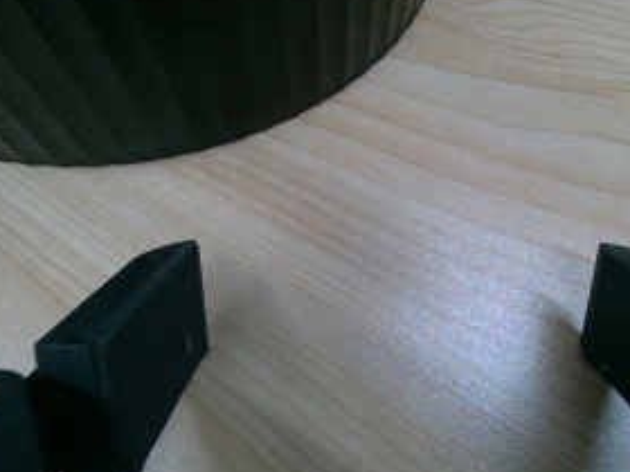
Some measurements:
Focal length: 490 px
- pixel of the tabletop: (552,135)
